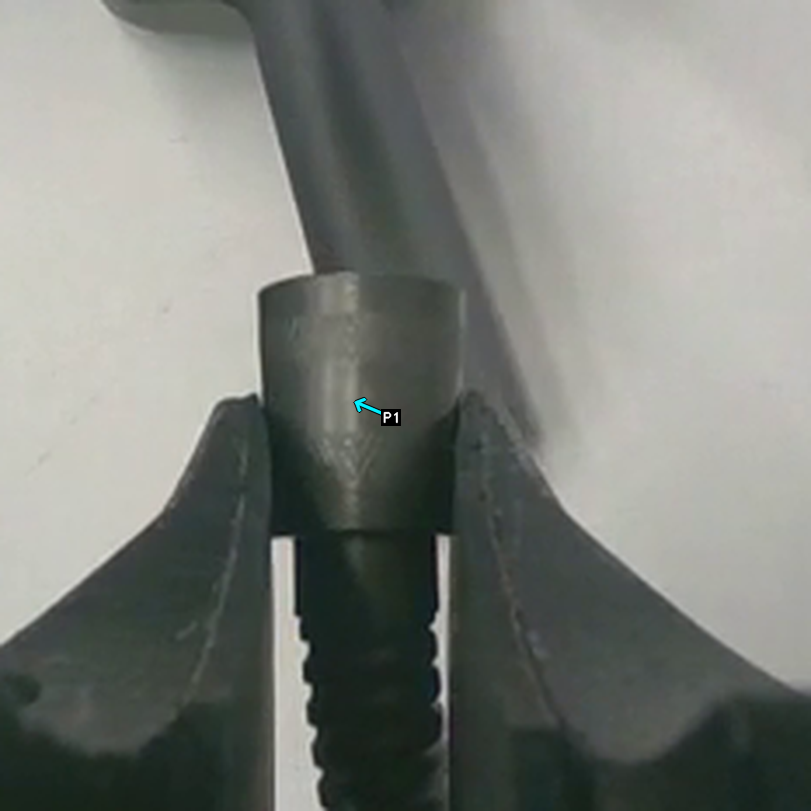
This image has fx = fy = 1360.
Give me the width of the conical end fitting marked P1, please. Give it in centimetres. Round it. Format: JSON {"value_cm": 2}
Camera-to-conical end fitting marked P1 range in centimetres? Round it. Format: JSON {"value_cm": 13}
